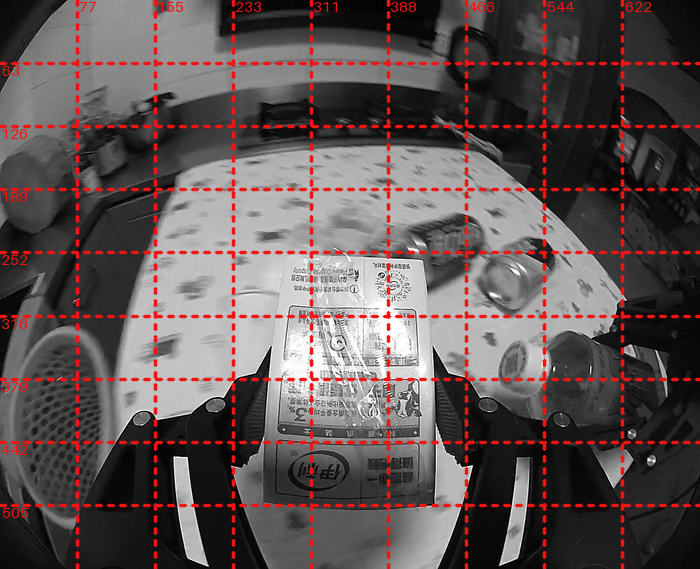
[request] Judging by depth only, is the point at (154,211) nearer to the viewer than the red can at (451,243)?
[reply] No.
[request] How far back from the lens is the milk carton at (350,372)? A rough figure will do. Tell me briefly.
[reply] Approximately 10 cm.
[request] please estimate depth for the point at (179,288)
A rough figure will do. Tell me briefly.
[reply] About 28 cm from the camera.
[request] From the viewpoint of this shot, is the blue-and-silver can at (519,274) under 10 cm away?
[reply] No.
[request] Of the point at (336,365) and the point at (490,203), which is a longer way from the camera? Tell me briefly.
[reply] I think the point at (490,203).
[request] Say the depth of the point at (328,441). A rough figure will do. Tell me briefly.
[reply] It's roughly 8 cm from the lens.
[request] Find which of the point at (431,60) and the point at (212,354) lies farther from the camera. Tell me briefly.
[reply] The point at (431,60) is the more distant one.
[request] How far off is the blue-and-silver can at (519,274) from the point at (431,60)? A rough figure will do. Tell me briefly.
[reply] Around 125 cm, point to point.
